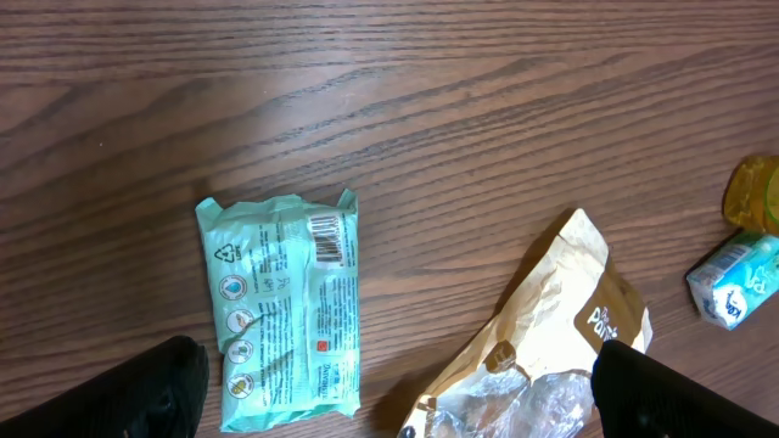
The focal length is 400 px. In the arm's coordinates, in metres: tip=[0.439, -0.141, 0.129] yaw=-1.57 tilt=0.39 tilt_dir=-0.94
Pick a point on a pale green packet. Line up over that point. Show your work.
Pale green packet: pixel (280, 242)
Spot straight below the gripper: (317, 238)
Error right in the picture ~ -0.018 m
Error up in the picture ~ -0.001 m
Picture right, in the arm's axes = (cos(yaw), sin(yaw)) = (cos(-1.57), sin(-1.57)) = (0.001, -1.000)
Picture up, in the arm's axes = (-sin(yaw), cos(yaw)) = (1.000, 0.001)
Move = error right * picture right + error up * picture up = -0.018 * (0.001, -1.000) + (-0.001) * (1.000, 0.001) = (-0.001, 0.018) m
New position = tip + move = (0.439, -0.141) + (-0.001, 0.018) = (0.438, -0.123) m
Length of the move = sqrt((-0.001)**2 + 0.018**2) = 0.018 m
Lined up before moving (within 0.02 m)? 0.018 < 0.02, so yes
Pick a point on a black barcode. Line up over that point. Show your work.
Black barcode: pixel (325, 224)
Spot straight below the gripper: (317, 238)
Error right in the picture ~ 0.005 m
Error up in the picture ~ 0.006 m
Picture right, in the arm's axes = (cos(yaw), sin(yaw)) = (cos(-1.57), sin(-1.57)) = (0.001, -1.000)
Picture up, in the arm's axes = (-sin(yaw), cos(yaw)) = (1.000, 0.001)
Move = error right * picture right + error up * picture up = 0.005 * (0.001, -1.000) + 0.006 * (1.000, 0.001) = (0.006, -0.005) m
New position = tip + move = (0.439, -0.141) + (0.006, -0.005) = (0.445, -0.146) m
Length of the move = sqrt(0.006**2 + (-0.005)**2) = 0.008 m
Lined up before moving (within 0.02 m)? 0.008 < 0.02, so yes
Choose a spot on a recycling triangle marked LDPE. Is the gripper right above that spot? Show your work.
Recycling triangle marked LDPE: pixel (225, 253)
Spot straight below the gripper: (317, 238)
Error right in the picture ~ -0.043 m
Error up in the picture ~ -0.005 m
Picture right, in the arm's axes = (cos(yaw), sin(yaw)) = (cos(-1.57), sin(-1.57)) = (0.001, -1.000)
Picture up, in the arm's axes = (-sin(yaw), cos(yaw)) = (1.000, 0.001)
Move = error right * picture right + error up * picture up = -0.043 * (0.001, -1.000) + (-0.005) * (1.000, 0.001) = (-0.005, 0.043) m
New position = tip + move = (0.439, -0.141) + (-0.005, 0.043) = (0.434, -0.098) m
Length of the move = sqrt((-0.005)**2 + 0.043**2) = 0.043 m
Lined up (within 0.02 m)? 0.043 >= 0.02, so no
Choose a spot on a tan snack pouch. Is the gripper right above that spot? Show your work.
Tan snack pouch: pixel (509, 393)
Spot straight below the gripper: (317, 238)
Error right in the picture ~ 0.122 m
Error up in the picture ~ -0.116 m
Picture right, in the arm's axes = (cos(yaw), sin(yaw)) = (cos(-1.57), sin(-1.57)) = (0.001, -1.000)
Picture up, in the arm's axes = (-sin(yaw), cos(yaw)) = (1.000, 0.001)
Move = error right * picture right + error up * picture up = 0.122 * (0.001, -1.000) + (-0.116) * (1.000, 0.001) = (-0.116, -0.122) m
New position = tip + move = (0.439, -0.141) + (-0.116, -0.122) = (0.323, -0.263) m
Length of the move = sqrt((-0.116)**2 + (-0.122)**2) = 0.168 m
Lined up (within 0.02 m)? 0.168 >= 0.02, so no
